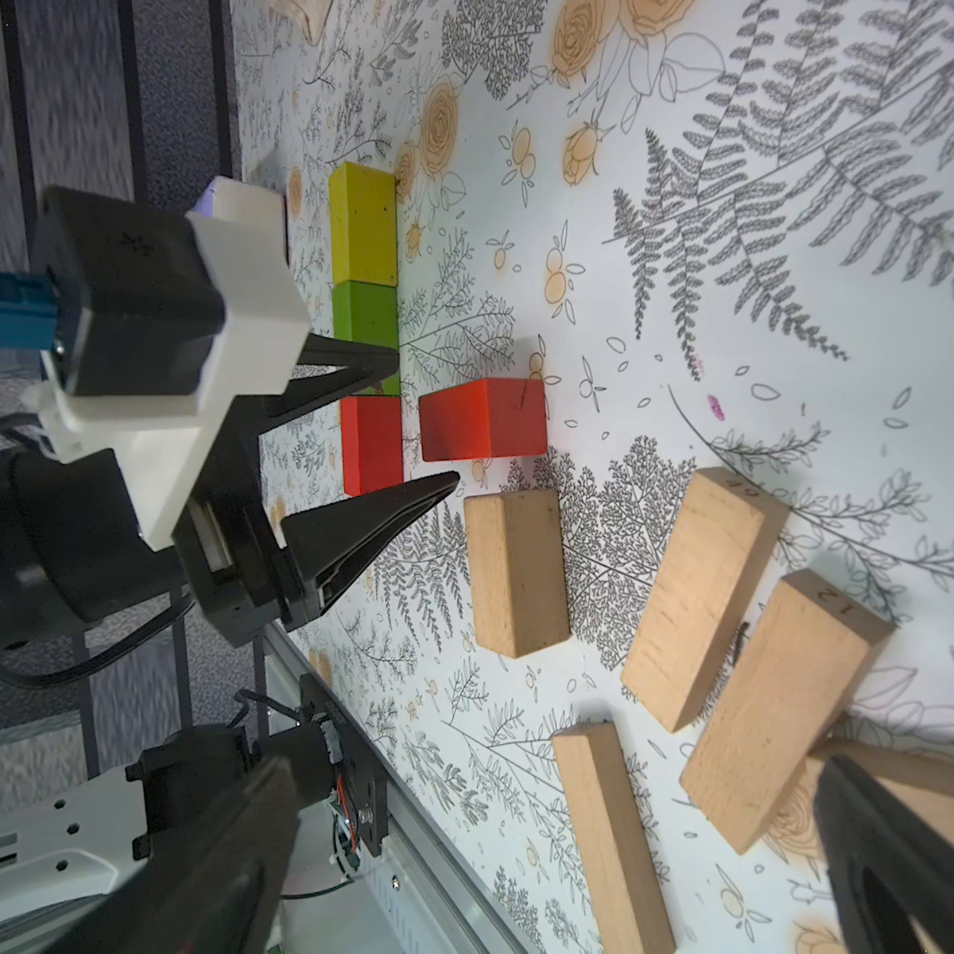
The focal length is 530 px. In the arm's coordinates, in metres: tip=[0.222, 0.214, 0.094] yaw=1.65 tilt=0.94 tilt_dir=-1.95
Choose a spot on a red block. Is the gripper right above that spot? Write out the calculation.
Red block: at (485, 419)
Spot straight below the gripper: (765, 671)
Gap right in the picture ~ -0.109 m
Gap up in the picture ~ 0.061 m
Picture right, in the arm's axes = (cos(yaw), sin(yaw)) = (cos(1.65), sin(1.65)) = (-0.079, 0.997)
Picture up, in the arm's axes = (-sin(yaw), cos(yaw)) = (-0.997, -0.079)
Move = gap right * picture right + gap up * picture up = -0.109 * (-0.079, 0.997) + 0.061 * (-0.997, -0.079) = (-0.052, -0.113) m
New position = tip + move = (0.222, 0.214) + (-0.052, -0.113) = (0.170, 0.101) m
Length of the move = sqrt((-0.052)**2 + (-0.113)**2) = 0.124 m
Lined up (within 0.02 m)? 0.124 >= 0.02, so no
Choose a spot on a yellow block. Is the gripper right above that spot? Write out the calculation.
Yellow block: at (362, 190)
Spot straight below the gripper: (765, 671)
Gap right in the picture ~ -0.245 m
Gap up in the picture ~ 0.183 m
Picture right, in the arm's axes = (cos(yaw), sin(yaw)) = (cos(1.65), sin(1.65)) = (-0.079, 0.997)
Picture up, in the arm's axes = (-sin(yaw), cos(yaw)) = (-0.997, -0.079)
Move = gap right * picture right + gap up * picture up = -0.245 * (-0.079, 0.997) + 0.183 * (-0.997, -0.079) = (-0.163, -0.259) m
New position = tip + move = (0.222, 0.214) + (-0.163, -0.259) = (0.059, -0.045) m
Length of the move = sqrt((-0.163)**2 + (-0.259)**2) = 0.306 m
Lined up (within 0.02 m)? 0.306 >= 0.02, so no
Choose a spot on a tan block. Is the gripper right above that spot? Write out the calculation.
Tan block: at (728, 525)
Spot straight below the gripper: (765, 671)
Gap right in the picture ~ -0.011 m
Gap up in the picture ~ 0.034 m
Picture right, in the arm's axes = (cos(yaw), sin(yaw)) = (cos(1.65), sin(1.65)) = (-0.079, 0.997)
Picture up, in the arm's axes = (-sin(yaw), cos(yaw)) = (-0.997, -0.079)
Move = gap right * picture right + gap up * picture up = -0.011 * (-0.079, 0.997) + 0.034 * (-0.997, -0.079) = (-0.033, -0.014) m
New position = tip + move = (0.222, 0.214) + (-0.033, -0.014) = (0.189, 0.200) m
Length of the move = sqrt((-0.033)**2 + (-0.014)**2) = 0.036 m
Lined up (within 0.02 m)? 0.036 >= 0.02, so no
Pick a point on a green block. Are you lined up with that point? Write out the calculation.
Green block: at (362, 303)
Spot straight below the gripper: (765, 671)
Gap right in the picture ~ -0.248 m
Gap up in the picture ~ 0.125 m
Picture right, in the arm's axes = (cos(yaw), sin(yaw)) = (cos(1.65), sin(1.65)) = (-0.079, 0.997)
Picture up, in the arm's axes = (-sin(yaw), cos(yaw)) = (-0.997, -0.079)
Move = gap right * picture right + gap up * picture up = -0.248 * (-0.079, 0.997) + 0.125 * (-0.997, -0.079) = (-0.105, -0.257) m
New position = tip + move = (0.222, 0.214) + (-0.105, -0.257) = (0.117, -0.043) m
Length of the move = sqrt((-0.105)**2 + (-0.257)**2) = 0.278 m
Lined up (within 0.02 m)? 0.278 >= 0.02, so no
